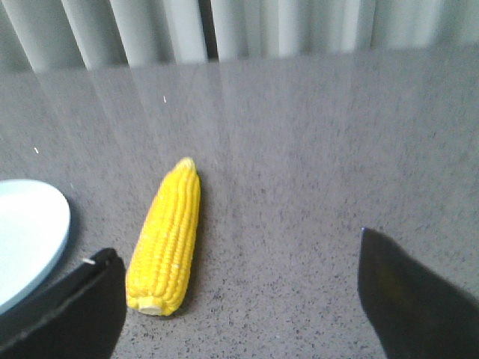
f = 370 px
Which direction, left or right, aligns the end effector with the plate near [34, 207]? left
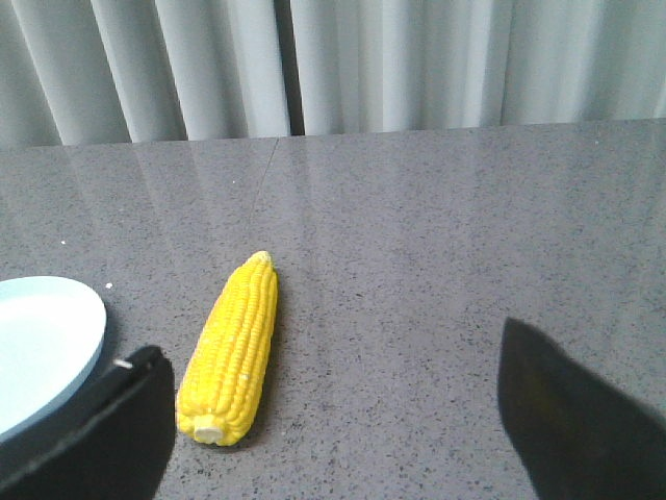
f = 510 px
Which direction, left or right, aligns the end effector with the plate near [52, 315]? left
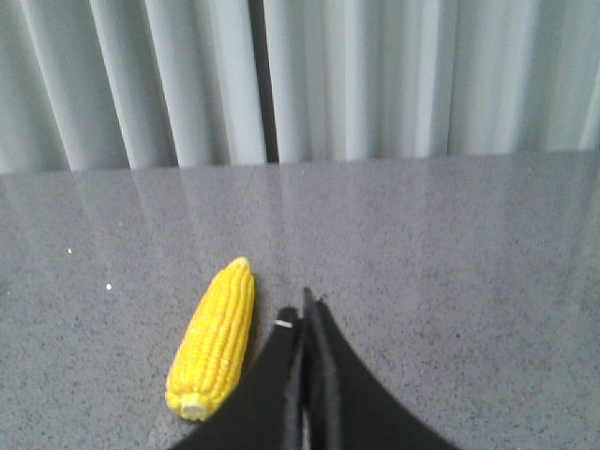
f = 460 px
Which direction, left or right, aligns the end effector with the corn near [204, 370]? left
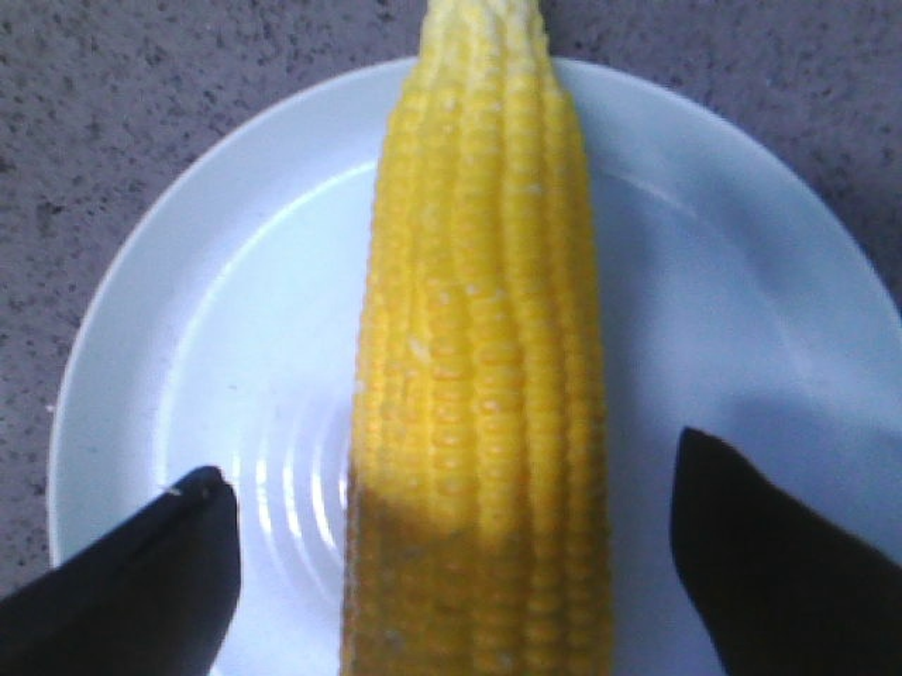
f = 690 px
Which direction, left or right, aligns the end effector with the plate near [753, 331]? right
